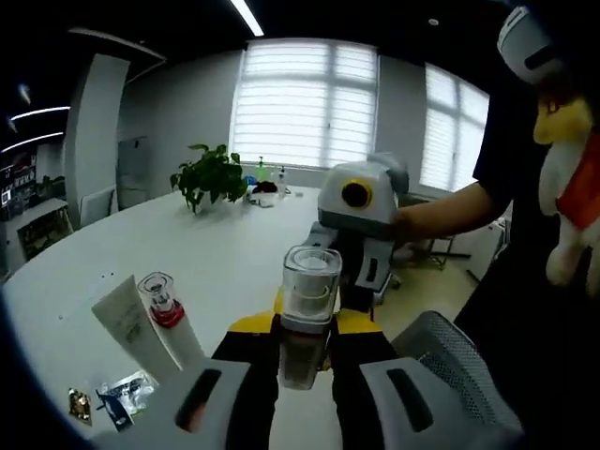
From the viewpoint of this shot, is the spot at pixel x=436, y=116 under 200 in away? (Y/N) Y.
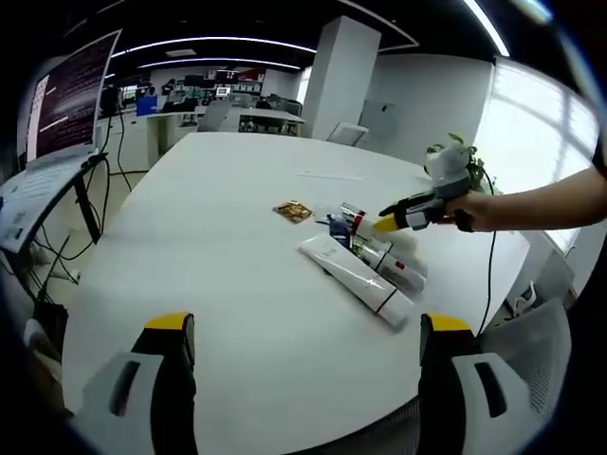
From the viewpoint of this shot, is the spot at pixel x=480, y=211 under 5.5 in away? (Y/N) N.
